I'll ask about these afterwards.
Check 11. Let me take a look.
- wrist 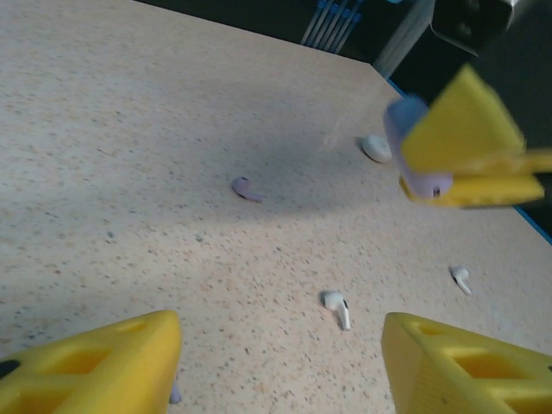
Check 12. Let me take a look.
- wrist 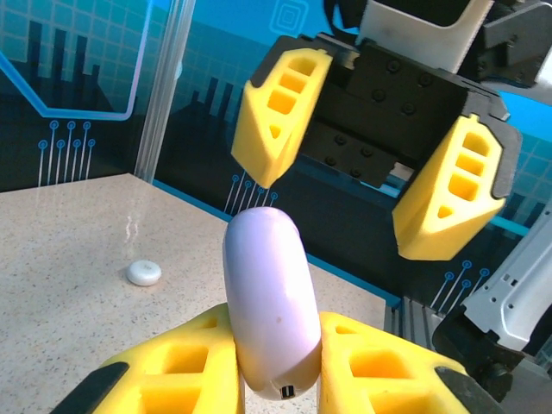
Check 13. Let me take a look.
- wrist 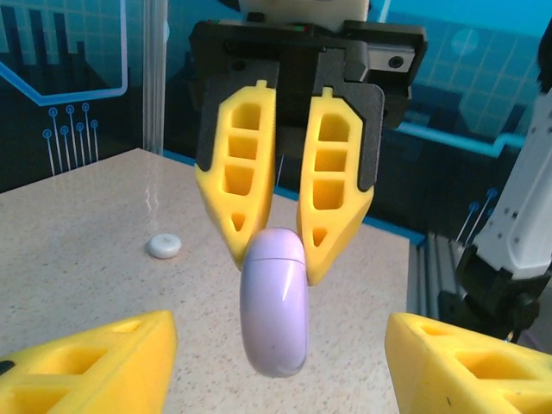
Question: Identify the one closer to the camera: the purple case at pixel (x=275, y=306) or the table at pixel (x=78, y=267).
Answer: The purple case, by the look of it.

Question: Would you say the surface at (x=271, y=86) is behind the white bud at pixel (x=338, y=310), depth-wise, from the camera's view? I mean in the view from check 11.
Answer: Yes

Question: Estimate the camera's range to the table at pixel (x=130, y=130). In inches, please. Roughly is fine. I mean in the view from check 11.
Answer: Depth: 12 inches.

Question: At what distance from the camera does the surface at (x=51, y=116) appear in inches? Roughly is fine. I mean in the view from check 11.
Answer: 11 inches or so.

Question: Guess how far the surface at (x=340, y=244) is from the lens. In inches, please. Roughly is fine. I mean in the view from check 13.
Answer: It's 5 inches away.

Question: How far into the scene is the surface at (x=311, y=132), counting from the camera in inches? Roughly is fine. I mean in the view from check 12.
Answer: The depth is 7 inches.

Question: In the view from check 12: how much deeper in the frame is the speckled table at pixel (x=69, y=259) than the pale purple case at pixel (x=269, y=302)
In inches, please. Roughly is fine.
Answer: It's 17 inches deeper.

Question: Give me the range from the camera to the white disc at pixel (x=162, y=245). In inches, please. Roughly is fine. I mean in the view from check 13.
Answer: The white disc at pixel (x=162, y=245) sits about 20 inches away.

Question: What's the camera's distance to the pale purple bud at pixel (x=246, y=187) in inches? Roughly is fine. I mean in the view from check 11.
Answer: Its depth is about 13 inches.

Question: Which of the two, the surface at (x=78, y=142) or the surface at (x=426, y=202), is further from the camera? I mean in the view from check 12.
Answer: The surface at (x=78, y=142).

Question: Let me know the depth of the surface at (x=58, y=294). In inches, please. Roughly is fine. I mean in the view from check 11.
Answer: The camera is 8 inches from the surface at (x=58, y=294).

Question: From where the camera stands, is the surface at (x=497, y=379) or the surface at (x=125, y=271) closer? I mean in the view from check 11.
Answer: Should be the surface at (x=497, y=379).

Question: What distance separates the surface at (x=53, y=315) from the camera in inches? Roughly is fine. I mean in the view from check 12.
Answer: About 15 inches from the camera.

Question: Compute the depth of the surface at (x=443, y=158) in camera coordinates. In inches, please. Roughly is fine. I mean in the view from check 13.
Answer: 26 inches from the camera.

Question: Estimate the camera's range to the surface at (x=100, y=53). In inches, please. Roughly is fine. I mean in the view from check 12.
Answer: Approximately 26 inches.

